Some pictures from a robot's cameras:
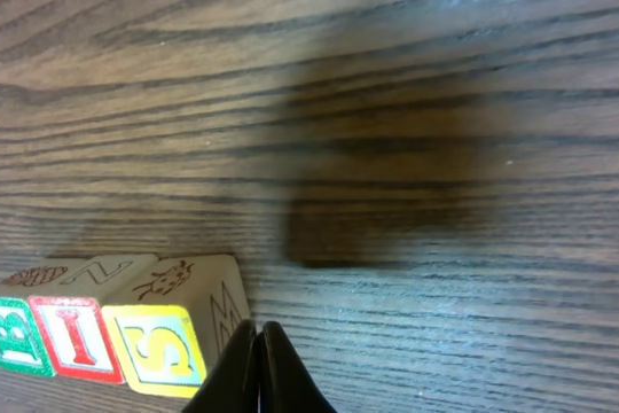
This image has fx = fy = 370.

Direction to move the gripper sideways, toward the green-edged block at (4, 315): left.
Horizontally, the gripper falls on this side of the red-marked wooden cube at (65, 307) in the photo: right
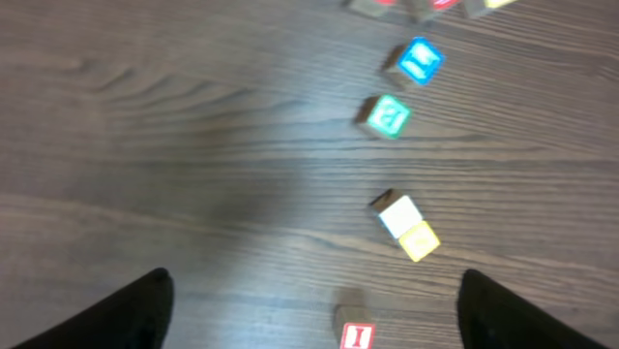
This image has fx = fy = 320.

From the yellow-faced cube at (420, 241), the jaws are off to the left as seen in the photo.
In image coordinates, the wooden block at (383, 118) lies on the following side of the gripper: right.
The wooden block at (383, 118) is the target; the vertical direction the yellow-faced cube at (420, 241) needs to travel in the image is up.
